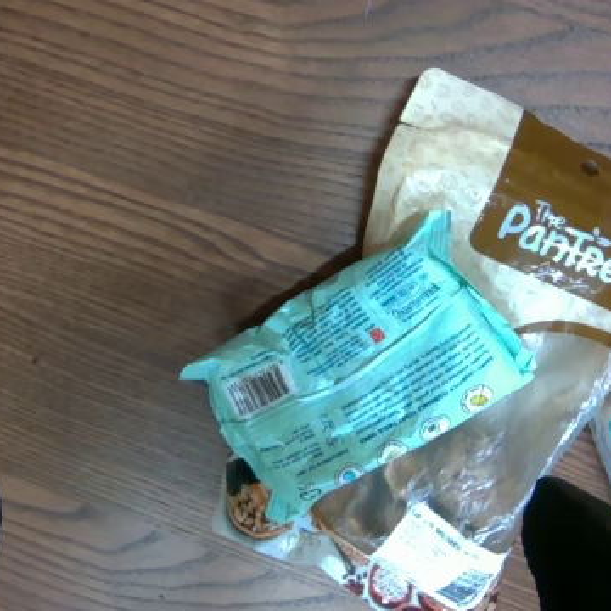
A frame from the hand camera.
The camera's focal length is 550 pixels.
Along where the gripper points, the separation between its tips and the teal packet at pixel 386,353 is 4.5 inches.
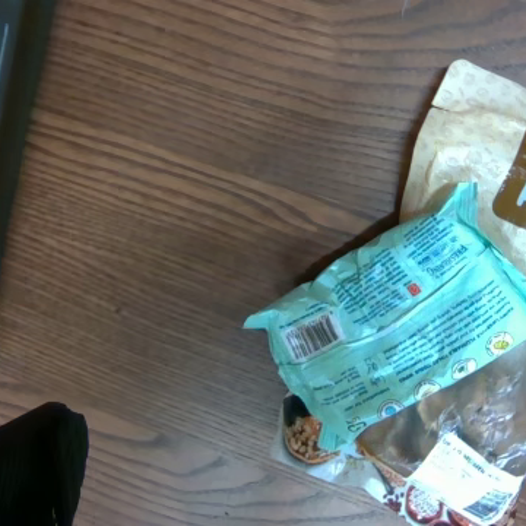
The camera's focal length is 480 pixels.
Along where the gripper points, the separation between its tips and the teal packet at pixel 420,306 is 4.5 inches.
